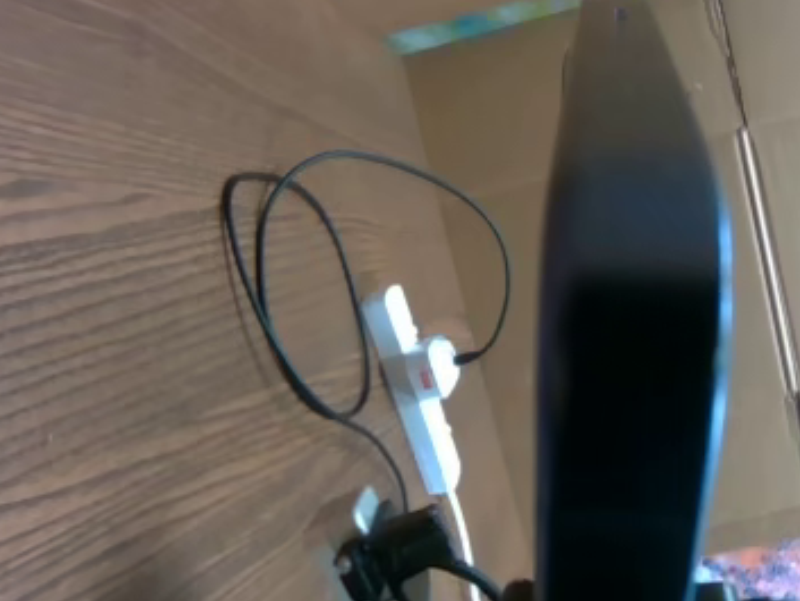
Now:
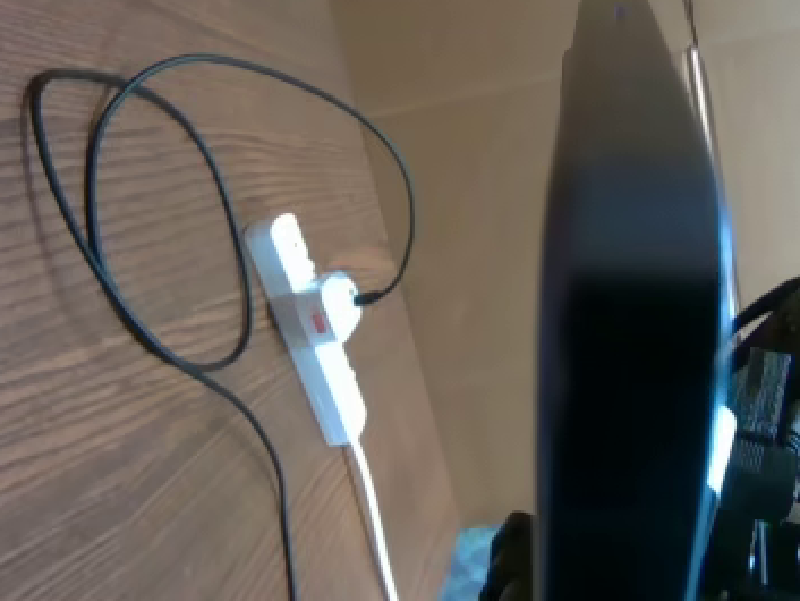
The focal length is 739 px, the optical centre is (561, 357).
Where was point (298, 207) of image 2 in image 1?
[400, 280]
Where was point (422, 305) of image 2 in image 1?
[497, 371]
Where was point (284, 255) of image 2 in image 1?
[394, 320]
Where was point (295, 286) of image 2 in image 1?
[404, 348]
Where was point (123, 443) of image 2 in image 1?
[285, 475]
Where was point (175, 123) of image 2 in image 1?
[312, 209]
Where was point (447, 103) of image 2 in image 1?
[519, 187]
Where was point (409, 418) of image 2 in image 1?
[489, 477]
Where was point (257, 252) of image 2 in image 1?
[372, 319]
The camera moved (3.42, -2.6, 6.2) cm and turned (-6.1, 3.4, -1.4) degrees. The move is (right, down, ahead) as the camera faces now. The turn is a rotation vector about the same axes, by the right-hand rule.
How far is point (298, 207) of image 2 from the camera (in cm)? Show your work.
Same point in image 1: (400, 280)
Lens distortion: small
Without the rotation = (400, 280) rotated by (6.1, -3.4, 1.4) degrees = (353, 193)
Disparity in x = 353 − 298 = 55 px
Pixels from centre = 353 − 561 = -208 px
Depth = (focal length × move right − pixels from centre × move ahead) ÷ disparity = (739 × 3.42 − (-208) × 6.2) ÷ 55 = (2527.38 − (-1289.6)) ÷ 55 = 3816.98 ÷ 55 = 69.4 cm
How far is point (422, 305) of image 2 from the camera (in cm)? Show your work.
Same point in image 1: (497, 371)
Lens distortion: small
Without the rotation = (497, 371) rotated by (6.1, -3.4, 1.4) degrees = (453, 290)
Disparity in x = 453 − 422 = 31 px
Pixels from centre = 453 − 561 = -108 px
Depth = (focal length × move right − pixels from centre × move ahead) ÷ disparity = (739 × 3.42 − (-108) × 6.2) ÷ 31 = (2527.38 − (-669.6)) ÷ 31 = 3196.98 ÷ 31 = 103.1 cm
